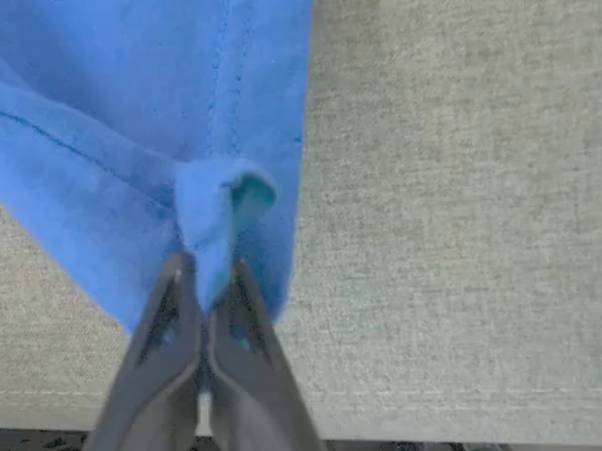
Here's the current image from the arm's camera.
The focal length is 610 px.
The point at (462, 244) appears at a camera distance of 0.154 m.
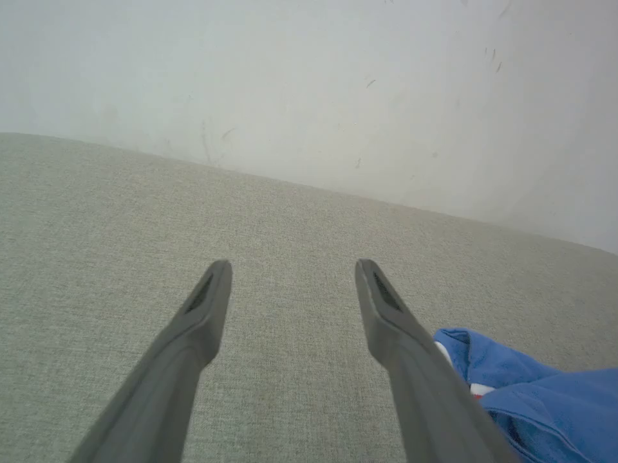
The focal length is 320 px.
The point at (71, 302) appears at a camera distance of 0.200 m.
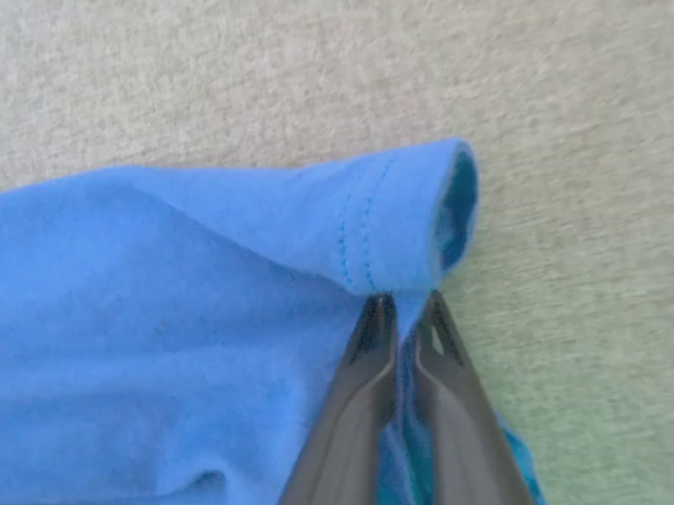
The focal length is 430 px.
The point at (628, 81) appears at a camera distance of 0.097 m.
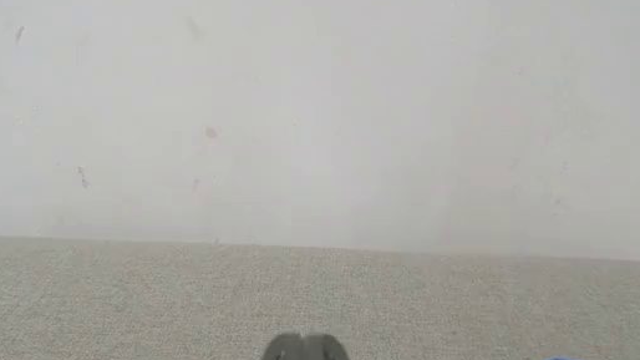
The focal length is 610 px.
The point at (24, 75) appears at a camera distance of 0.554 m.
